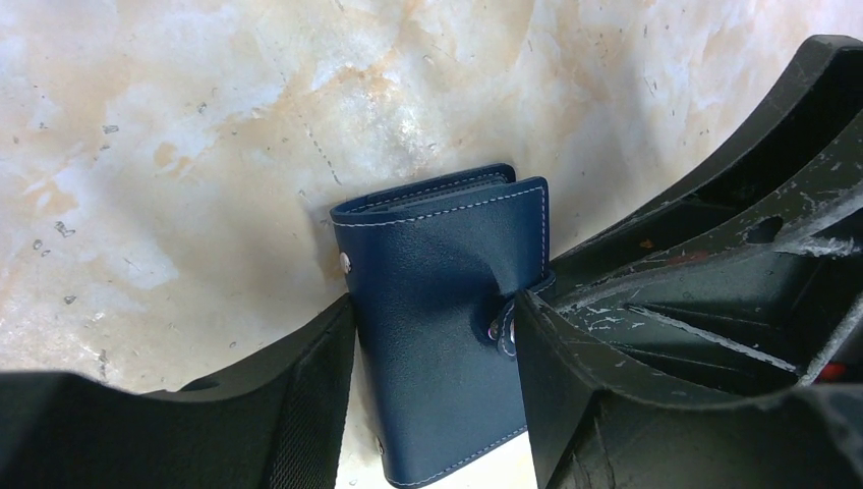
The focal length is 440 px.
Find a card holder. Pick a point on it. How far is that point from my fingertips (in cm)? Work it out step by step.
Where the fingertips would meet: at (438, 302), depth ≈ 14.9 cm
Card holder: at (442, 238), depth ≈ 13.9 cm
Forward = object depth - fingertip depth = 13.9 - 14.9 = -1.0 cm
Right of the fingertips ≈ 0.1 cm
Down from the fingertips ≈ -2.1 cm
Total distance = sqrt(forward^2 + right^2 + down^2) = sqrt((-1.0)^2 + 0.1^2 + (-2.1)^2) = 2.3 cm
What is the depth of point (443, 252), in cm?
14.0
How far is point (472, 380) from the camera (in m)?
0.157
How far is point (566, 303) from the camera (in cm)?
15.4
